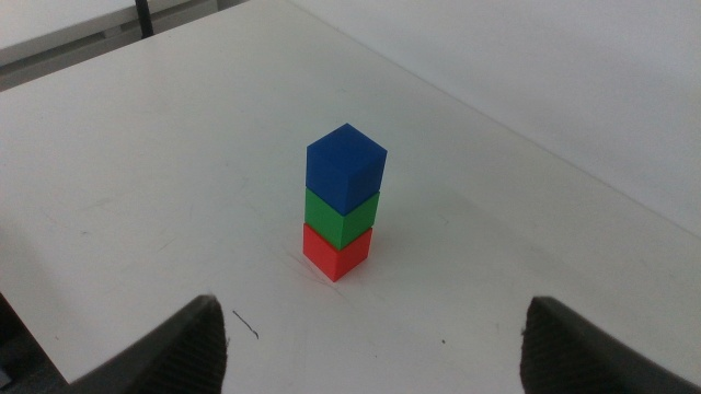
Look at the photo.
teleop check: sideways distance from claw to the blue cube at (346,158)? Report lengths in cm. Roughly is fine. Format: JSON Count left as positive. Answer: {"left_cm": 1}
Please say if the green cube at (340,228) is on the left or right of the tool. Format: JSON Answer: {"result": "left"}
